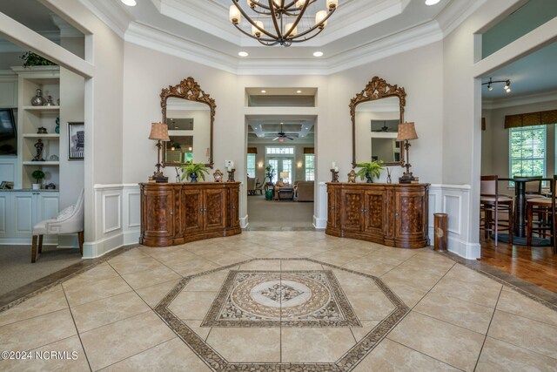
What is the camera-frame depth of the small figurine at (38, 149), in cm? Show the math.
Opposite edges: (38, 139), (38, 161)
True size across the line of sight ≈ 35.1 cm
Size in the image = 161 − 139 = 22 px
Focal length ≈ 260 px
Depth = focal length × true size ÷ size in the image = 260 × 35.1 ÷ 22 = 414.8 cm
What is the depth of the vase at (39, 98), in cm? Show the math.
Opposite edges: (38, 88), (38, 106)
True size across the line of sight ≈ 27.7 cm
Size in the image = 106 − 88 = 18 px
Depth = focal length × true size ÷ size in the image = 260 × 27.7 ÷ 18 = 400.1 cm
